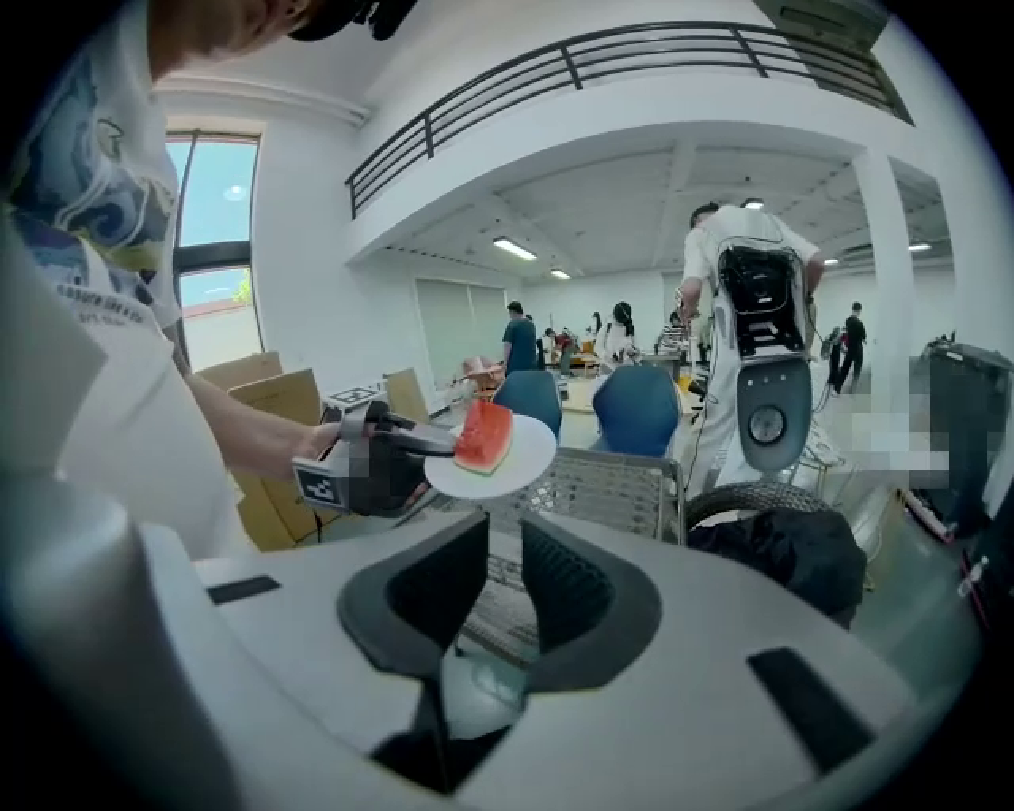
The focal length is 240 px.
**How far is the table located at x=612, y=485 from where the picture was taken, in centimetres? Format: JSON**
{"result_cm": 60.5}

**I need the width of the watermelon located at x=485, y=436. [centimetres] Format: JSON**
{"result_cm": 5.6}

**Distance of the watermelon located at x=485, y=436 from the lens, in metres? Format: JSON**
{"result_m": 0.250}

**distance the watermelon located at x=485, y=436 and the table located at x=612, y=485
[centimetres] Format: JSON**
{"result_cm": 51.1}

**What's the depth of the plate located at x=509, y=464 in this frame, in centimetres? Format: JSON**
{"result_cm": 24.7}

